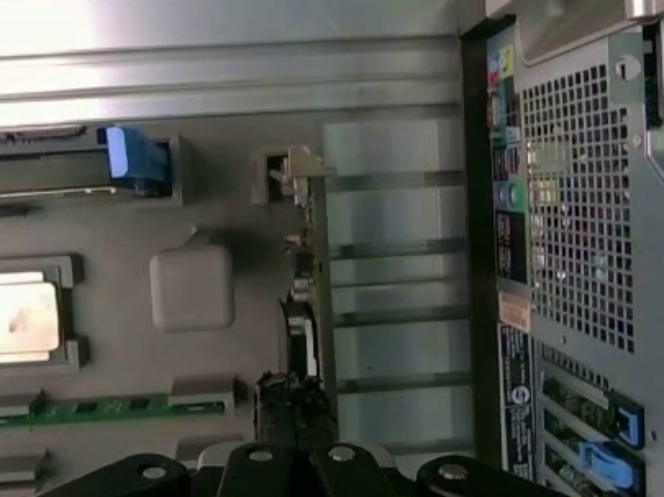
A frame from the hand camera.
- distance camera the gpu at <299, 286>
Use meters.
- Approximately 0.306 m
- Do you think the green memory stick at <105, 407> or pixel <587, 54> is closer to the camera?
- Pixel <587, 54>
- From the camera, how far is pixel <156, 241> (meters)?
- Approximately 0.359 m
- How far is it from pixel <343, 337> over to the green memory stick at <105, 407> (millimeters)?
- Approximately 141 mm
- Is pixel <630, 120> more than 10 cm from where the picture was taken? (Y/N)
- Y
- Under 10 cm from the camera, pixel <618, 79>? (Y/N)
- N
